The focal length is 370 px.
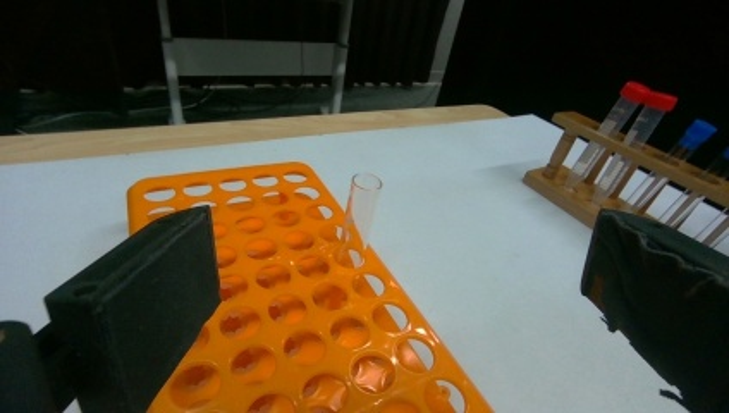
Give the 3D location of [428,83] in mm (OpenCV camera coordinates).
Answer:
(482, -927, 2797)

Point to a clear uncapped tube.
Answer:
[360,214]

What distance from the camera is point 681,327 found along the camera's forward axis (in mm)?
64

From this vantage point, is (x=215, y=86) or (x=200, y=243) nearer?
(x=200, y=243)

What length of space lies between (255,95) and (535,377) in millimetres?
2125

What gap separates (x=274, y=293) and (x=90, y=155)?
0.300 metres

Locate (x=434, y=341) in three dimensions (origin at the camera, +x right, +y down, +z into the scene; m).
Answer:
(0.033, 0.065, 0.179)

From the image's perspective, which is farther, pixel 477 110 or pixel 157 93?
pixel 157 93

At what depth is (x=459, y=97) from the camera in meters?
1.534

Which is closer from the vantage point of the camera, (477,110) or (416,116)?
(416,116)

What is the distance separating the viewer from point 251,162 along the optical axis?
37.2cm

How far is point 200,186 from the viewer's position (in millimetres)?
258

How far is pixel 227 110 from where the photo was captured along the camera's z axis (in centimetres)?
187.7

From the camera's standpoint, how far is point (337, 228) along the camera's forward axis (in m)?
0.241

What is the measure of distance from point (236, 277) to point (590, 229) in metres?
0.345

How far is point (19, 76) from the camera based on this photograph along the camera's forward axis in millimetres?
1528

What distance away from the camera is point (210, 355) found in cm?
15.5

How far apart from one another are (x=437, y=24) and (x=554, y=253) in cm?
251.2
